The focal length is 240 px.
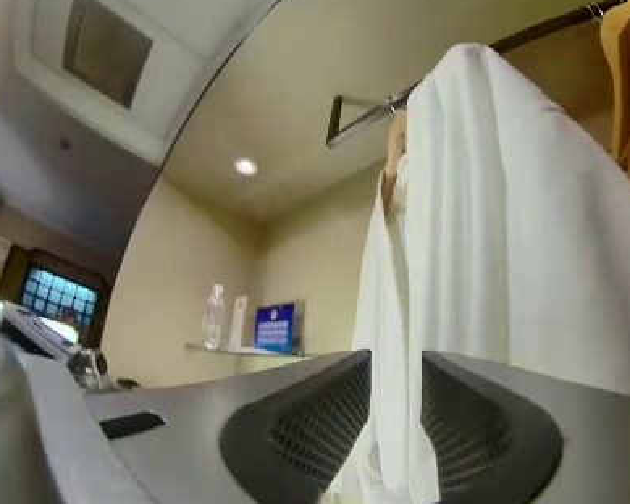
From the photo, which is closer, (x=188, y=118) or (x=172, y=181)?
(x=188, y=118)

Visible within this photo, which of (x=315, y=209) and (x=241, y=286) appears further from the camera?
(x=241, y=286)

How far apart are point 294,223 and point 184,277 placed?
0.55 metres

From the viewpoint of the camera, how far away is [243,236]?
4.520ft

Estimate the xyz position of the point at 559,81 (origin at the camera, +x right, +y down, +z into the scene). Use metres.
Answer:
(0.608, -0.455, 0.328)

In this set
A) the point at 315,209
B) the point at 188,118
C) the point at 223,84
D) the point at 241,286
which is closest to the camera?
the point at 223,84

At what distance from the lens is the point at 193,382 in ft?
3.26

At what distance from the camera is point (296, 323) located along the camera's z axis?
2.943 ft

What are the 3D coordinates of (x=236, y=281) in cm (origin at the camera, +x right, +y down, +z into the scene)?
(-39.4, 15.0, 127.6)

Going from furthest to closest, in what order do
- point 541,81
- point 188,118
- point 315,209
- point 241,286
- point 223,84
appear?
point 241,286 → point 315,209 → point 188,118 → point 223,84 → point 541,81

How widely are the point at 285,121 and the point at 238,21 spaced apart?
344 mm

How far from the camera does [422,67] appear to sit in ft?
1.73

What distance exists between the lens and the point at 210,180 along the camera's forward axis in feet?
3.64

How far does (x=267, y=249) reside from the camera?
49.20 inches

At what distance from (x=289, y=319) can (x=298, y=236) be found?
1.224 feet

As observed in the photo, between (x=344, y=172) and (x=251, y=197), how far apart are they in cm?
48.8

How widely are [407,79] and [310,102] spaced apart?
312 millimetres

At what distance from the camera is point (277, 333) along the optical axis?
88.2 cm

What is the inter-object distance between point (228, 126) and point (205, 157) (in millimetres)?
210

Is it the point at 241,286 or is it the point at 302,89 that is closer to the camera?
the point at 302,89

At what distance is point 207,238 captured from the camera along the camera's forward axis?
4.081 feet

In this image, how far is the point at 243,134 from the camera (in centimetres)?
86.2

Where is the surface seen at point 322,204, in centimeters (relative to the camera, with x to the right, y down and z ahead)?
(2.6, -20.3, 105.0)
